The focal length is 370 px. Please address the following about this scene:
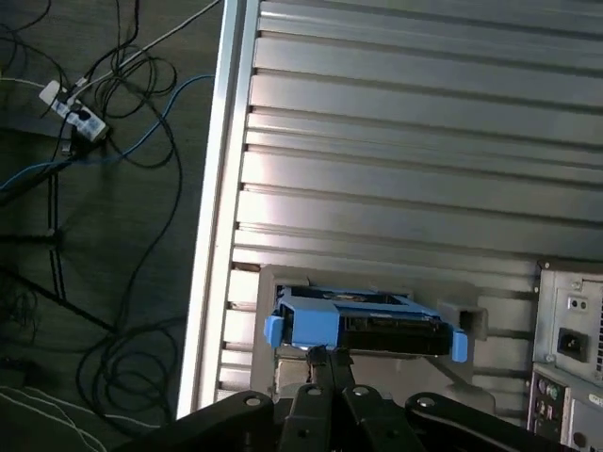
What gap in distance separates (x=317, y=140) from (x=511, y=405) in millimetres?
329

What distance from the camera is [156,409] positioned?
118.1cm

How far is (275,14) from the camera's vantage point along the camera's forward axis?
37.9 centimetres

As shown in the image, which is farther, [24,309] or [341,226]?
[24,309]

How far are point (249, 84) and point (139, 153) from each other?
960mm

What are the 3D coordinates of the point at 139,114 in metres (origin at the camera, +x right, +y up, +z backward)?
(-0.528, 0.380, -1.210)

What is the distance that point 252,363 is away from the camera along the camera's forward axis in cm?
35.8

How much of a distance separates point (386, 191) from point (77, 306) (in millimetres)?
1170

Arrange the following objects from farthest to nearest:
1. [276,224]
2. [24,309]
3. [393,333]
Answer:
[24,309] > [276,224] > [393,333]

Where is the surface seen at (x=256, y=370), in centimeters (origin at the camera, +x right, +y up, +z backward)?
(-4.3, -13.4, -35.6)

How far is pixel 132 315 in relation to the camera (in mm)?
1183

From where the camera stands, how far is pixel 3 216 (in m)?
1.17

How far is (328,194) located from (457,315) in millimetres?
164

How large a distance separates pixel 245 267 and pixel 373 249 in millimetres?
129

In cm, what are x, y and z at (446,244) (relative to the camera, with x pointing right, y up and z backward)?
(14.6, -1.4, -37.4)

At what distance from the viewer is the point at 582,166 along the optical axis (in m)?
0.38

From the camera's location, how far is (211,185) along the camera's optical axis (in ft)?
1.22

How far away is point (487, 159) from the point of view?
37.8 centimetres

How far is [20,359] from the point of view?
1.17m

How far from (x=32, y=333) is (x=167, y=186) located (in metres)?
0.63

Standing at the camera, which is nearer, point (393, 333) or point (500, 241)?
point (393, 333)

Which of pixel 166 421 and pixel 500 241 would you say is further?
pixel 166 421

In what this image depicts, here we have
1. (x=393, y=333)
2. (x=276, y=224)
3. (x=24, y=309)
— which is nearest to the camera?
(x=393, y=333)
